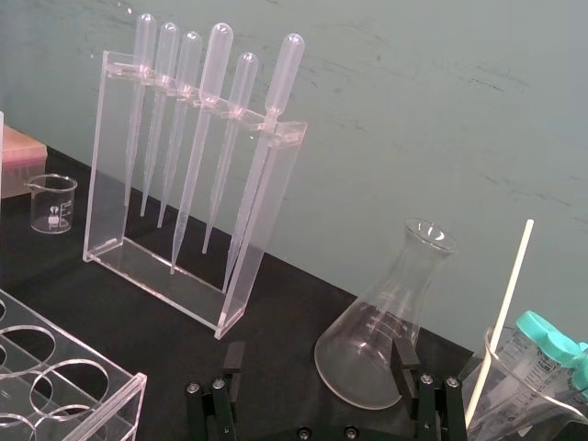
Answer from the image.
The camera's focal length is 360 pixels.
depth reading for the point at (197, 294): 13.6 inches
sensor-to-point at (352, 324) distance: 11.4 inches
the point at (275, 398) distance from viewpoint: 10.9 inches
